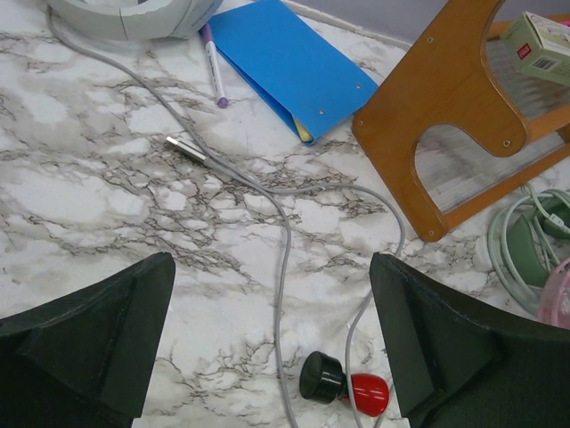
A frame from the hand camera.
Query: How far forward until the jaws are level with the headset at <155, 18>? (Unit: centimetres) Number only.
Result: 31.6
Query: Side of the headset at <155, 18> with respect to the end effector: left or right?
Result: left
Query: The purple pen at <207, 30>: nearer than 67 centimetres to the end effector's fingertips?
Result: Yes
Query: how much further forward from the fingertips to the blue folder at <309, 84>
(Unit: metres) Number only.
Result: 0.353
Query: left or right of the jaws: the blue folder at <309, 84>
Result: right
